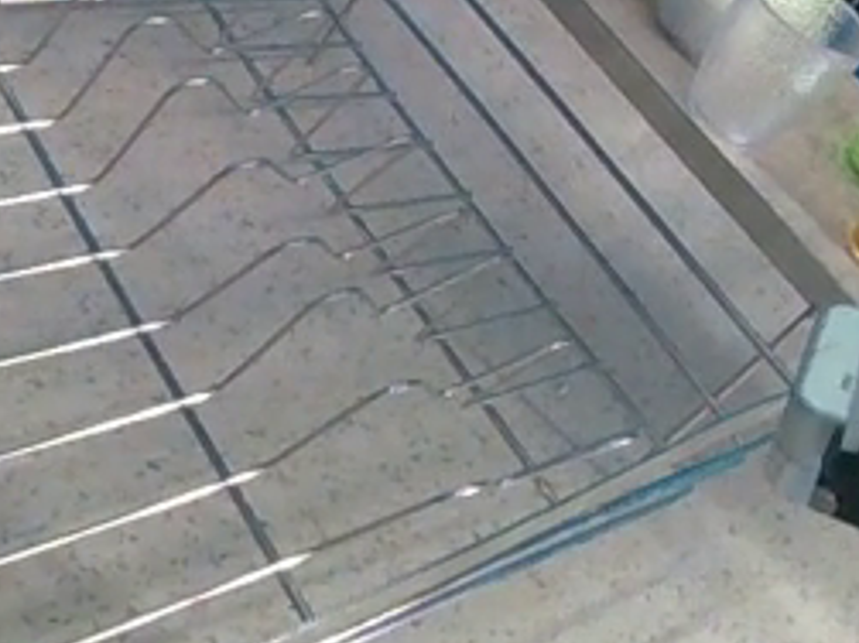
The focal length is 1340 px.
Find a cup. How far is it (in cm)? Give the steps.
Position in the image: (792, 32)
Endpoints: (716, 29), (820, 88)
Size in pixels = √((820 - 716)² + (88 - 29)²) = 120 px
Real size ≈ 6.1 cm
Distance = focal length × real size / size in pixels = 1340 × 6.1 / 120 = 68.1 cm
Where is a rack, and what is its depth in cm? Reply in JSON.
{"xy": [152, 299], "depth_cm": 46.9}
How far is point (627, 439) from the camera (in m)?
0.514
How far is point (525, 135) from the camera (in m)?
0.639
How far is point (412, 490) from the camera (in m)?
0.459
